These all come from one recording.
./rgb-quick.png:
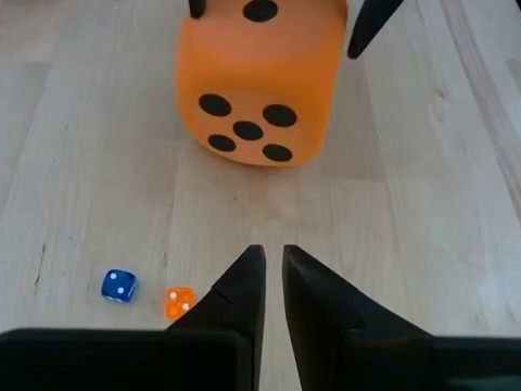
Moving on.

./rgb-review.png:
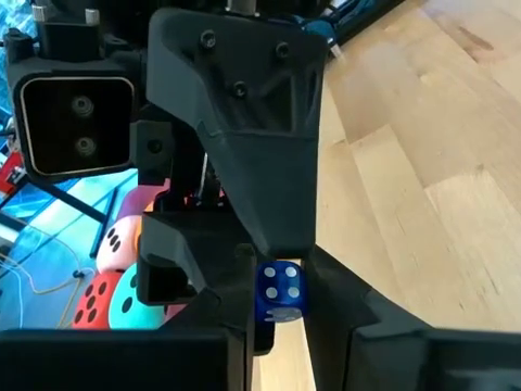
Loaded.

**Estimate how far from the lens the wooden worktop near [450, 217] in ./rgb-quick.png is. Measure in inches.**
It's roughly 10.0in from the lens.

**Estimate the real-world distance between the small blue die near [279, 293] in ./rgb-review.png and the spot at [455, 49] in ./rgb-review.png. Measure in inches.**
Around 15.8in, point to point.

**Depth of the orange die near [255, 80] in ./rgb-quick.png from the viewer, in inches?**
Depth: 7.0in.

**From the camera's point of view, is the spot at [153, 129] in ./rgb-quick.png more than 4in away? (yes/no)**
Yes

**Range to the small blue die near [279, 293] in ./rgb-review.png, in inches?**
Looks like 3.6in.

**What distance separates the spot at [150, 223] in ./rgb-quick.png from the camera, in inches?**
About 8.5in.

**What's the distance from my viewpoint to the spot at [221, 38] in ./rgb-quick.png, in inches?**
Depth: 7.0in.

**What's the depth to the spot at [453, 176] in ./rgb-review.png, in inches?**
It's 12.3in away.

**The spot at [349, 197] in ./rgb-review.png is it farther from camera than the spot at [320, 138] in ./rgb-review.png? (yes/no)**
No

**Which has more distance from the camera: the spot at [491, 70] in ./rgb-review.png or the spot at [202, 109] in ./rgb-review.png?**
The spot at [491, 70] in ./rgb-review.png.

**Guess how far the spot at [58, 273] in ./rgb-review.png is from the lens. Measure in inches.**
Maybe 114.3in.

